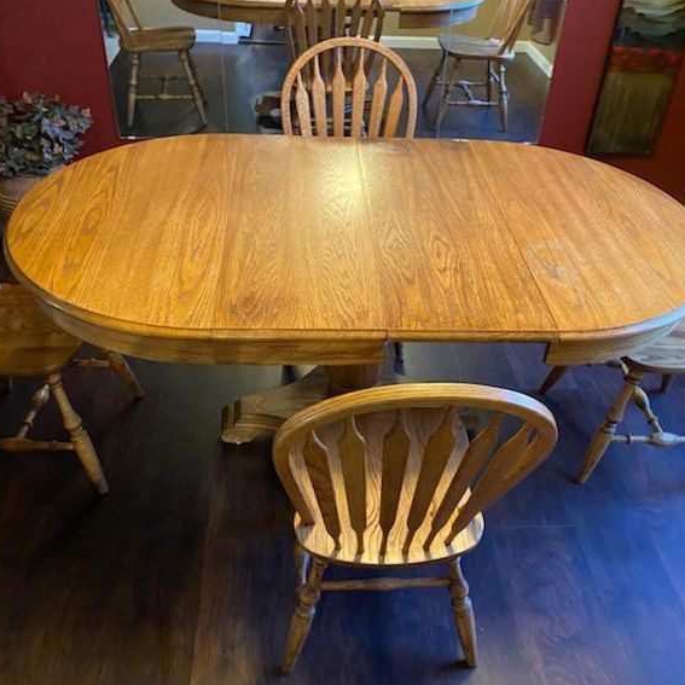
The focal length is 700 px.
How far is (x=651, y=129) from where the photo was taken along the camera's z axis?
115 inches

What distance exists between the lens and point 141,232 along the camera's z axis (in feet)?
4.55

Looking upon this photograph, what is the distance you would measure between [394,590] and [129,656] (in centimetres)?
56

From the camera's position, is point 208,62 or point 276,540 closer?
point 276,540

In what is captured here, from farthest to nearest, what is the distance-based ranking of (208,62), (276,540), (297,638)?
(208,62)
(276,540)
(297,638)

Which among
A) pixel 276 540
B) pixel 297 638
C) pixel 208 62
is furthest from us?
pixel 208 62

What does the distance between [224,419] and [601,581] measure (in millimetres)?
1041

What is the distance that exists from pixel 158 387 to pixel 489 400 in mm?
1400

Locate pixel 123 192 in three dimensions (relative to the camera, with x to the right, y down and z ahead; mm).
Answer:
(-474, -325, 1524)

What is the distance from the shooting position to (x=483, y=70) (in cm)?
285

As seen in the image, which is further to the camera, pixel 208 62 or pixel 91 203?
pixel 208 62

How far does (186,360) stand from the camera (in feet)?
3.92

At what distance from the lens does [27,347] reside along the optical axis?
1.60 m

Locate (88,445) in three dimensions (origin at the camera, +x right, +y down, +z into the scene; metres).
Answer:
(-0.61, 0.25, 1.69)

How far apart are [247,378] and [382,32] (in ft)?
4.80

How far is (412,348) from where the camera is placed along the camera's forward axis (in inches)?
90.4

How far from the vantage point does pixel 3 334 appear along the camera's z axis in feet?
5.35

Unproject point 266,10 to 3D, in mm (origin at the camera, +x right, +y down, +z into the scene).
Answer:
(-280, -1222, 2579)

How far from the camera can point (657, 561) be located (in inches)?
66.3

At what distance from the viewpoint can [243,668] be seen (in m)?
1.43

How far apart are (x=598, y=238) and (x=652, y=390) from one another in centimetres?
93

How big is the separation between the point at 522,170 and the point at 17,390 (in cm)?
154

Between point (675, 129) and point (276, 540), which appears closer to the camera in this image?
point (276, 540)
